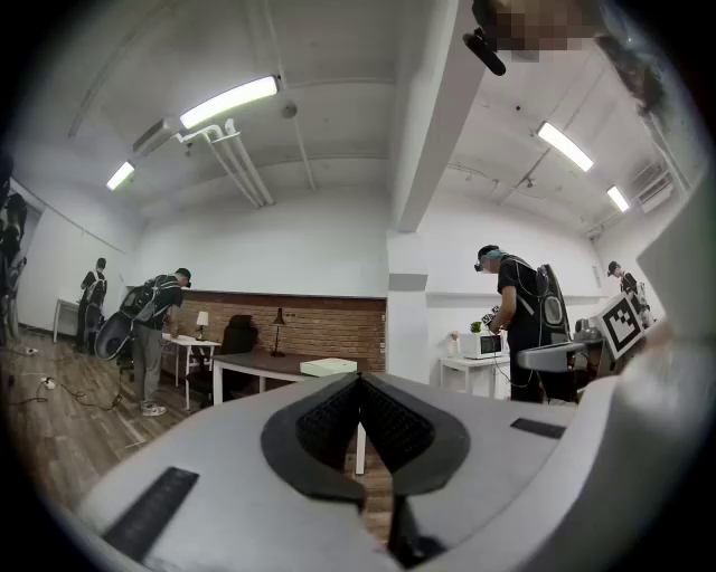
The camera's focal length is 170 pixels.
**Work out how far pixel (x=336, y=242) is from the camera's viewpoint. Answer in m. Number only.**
2.04

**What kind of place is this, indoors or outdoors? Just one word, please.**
Indoors

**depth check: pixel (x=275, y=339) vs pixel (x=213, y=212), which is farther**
pixel (x=213, y=212)

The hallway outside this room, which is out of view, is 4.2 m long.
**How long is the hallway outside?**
It's 4.2 m long.

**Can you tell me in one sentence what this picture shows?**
A fisheye view past a gripper's dark jaws shows a white-walled room with a brick-patterned section, where several people wearing backpack-like gear stand near desks and tables.

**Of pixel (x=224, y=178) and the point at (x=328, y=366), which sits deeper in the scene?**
pixel (x=224, y=178)

